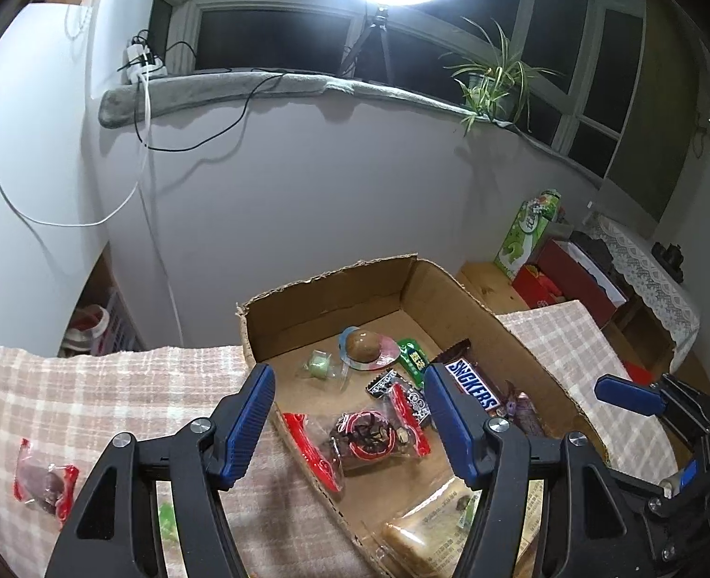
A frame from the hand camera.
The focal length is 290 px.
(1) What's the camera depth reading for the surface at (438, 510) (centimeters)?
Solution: Looking through the camera, the surface at (438, 510) is about 12cm away.
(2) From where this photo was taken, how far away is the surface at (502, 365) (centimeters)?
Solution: In camera coordinates, the surface at (502, 365) has a depth of 21cm.
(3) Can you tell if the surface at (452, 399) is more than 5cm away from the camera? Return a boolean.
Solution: true
